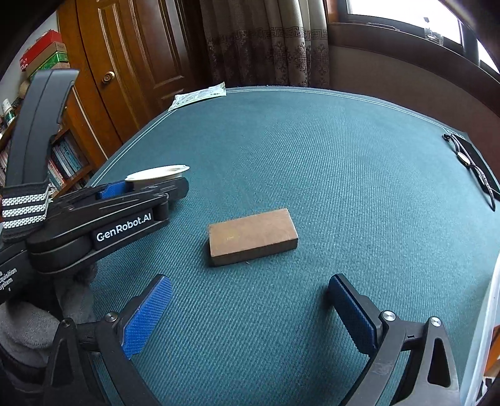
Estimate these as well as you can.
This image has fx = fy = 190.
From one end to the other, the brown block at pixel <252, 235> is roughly 0.059m.
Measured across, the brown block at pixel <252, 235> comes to 0.030m.
